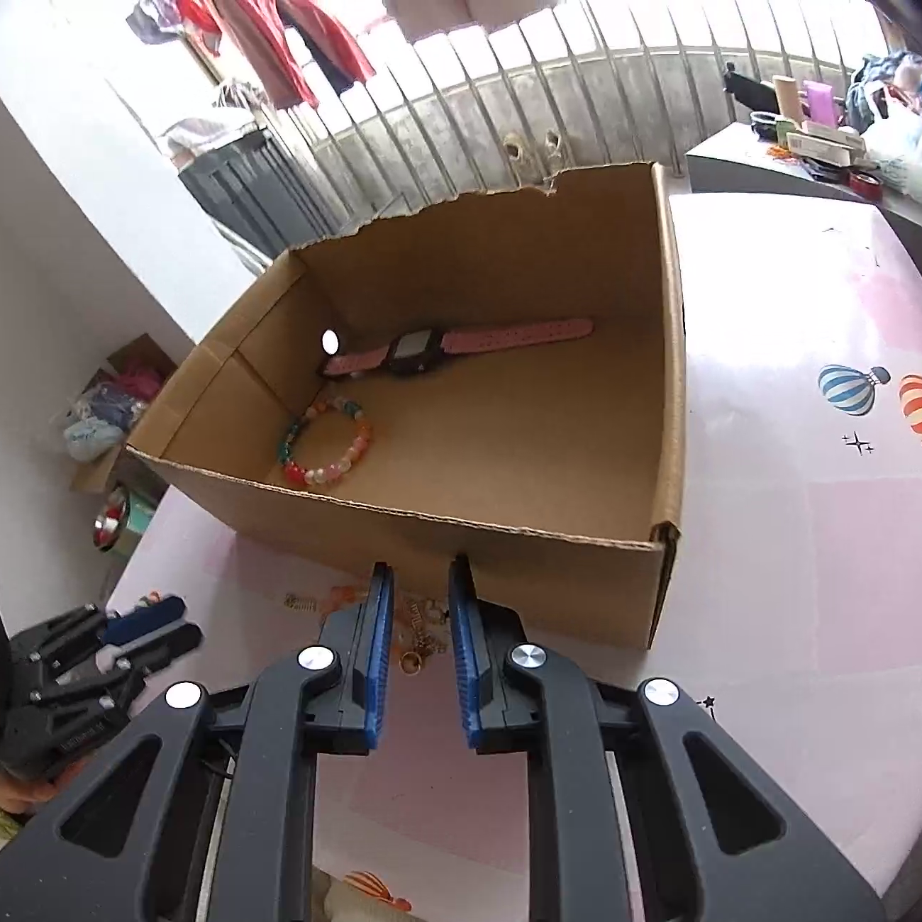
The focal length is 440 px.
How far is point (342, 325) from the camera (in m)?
0.385
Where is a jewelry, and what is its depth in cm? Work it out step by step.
Pixel: (298, 475)
Endpoints: (287, 479), (360, 407)
Span in pixels = √((360 - 287)² + (479 - 407)²) = 103 px
True span ≈ 7.8 cm
Distance = focal length · true span / span in pixels = 440 · 7.8 / 103 = 33.3 cm
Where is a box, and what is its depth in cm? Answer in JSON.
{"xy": [537, 462], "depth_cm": 23.5}
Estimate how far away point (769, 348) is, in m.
0.199
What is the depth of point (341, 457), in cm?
30.8
